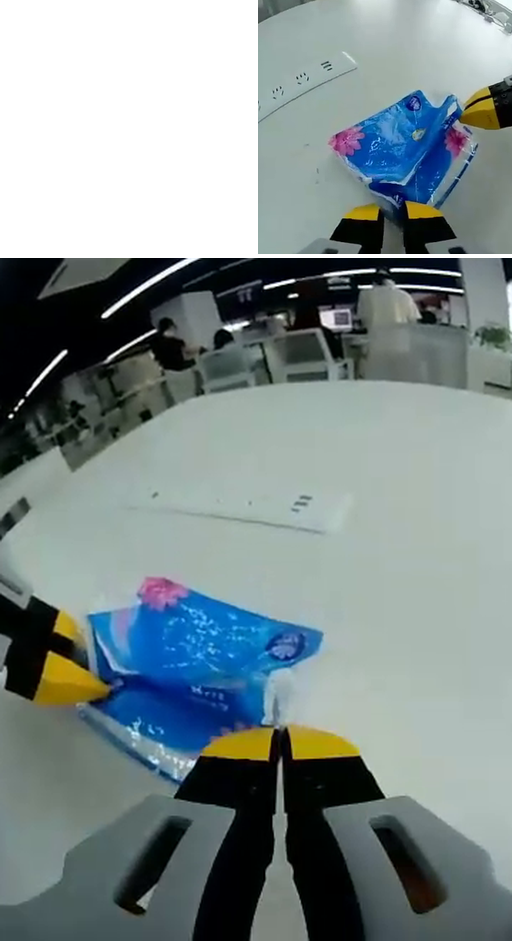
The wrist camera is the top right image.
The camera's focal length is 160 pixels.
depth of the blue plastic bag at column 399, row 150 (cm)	14
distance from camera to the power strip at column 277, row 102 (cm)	17
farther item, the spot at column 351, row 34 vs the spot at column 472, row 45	spot at column 472, row 45
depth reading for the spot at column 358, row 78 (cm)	20
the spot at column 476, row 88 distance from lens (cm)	22
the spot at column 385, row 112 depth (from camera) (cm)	17
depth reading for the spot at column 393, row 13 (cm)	37
